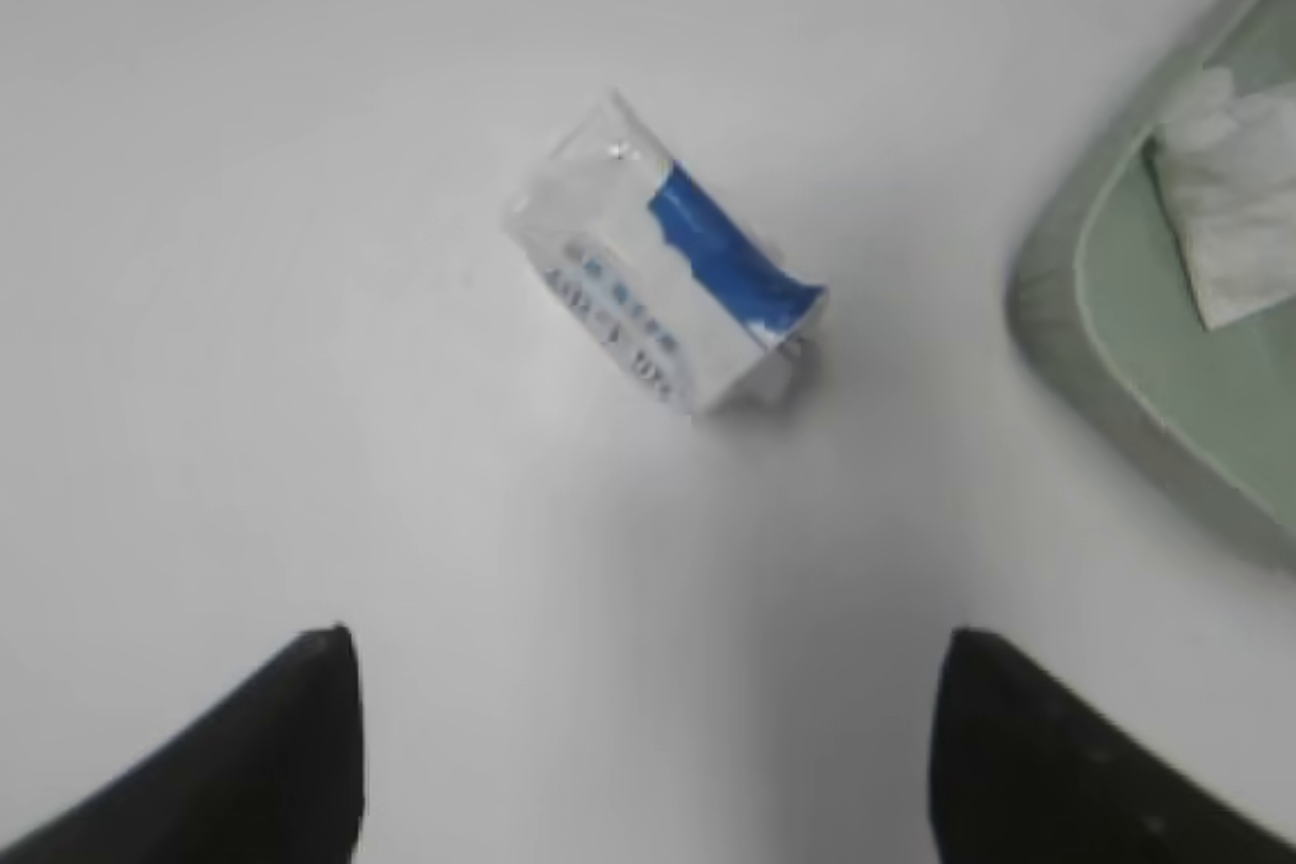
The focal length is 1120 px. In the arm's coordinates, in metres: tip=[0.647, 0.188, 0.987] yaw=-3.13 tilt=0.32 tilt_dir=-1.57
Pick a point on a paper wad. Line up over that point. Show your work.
Paper wad: pixel (1240, 224)
Where the gripper would land: (632, 500)
Error right in the picture ≈ 0.164 m
Error up in the picture ≈ 0.080 m
Picture right, in the arm's axes = (cos(yaw), sin(yaw)) = (cos(-3.13), sin(-3.13)) = (-1.000, -0.012)
Picture up, in the arm's axes = (-sin(yaw), cos(yaw)) = (0.012, -1.000)
Move = error right × picture right + error up × picture up = 0.164 × (-1.000, -0.012) + 0.080 × (0.012, -1.000) = (-0.163, -0.082) m
New position = tip + move = (0.647, 0.188) + (-0.163, -0.082) = (0.484, 0.106) m
Length of the move = √((-0.163)² + (-0.082)²) = 0.182 m
Lined up already (within 0.02 m)? 0.182 ≥ 0.02, so no
